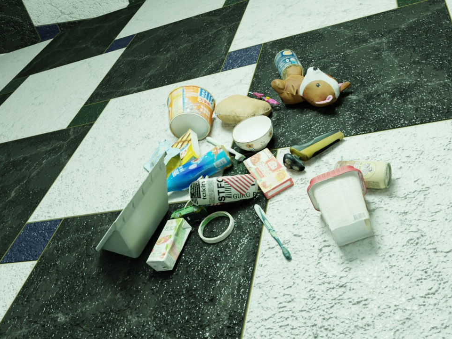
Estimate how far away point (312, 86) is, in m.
1.16
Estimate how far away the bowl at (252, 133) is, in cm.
117.9
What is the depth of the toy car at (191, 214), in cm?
105.2
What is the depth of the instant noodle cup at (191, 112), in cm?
130.9
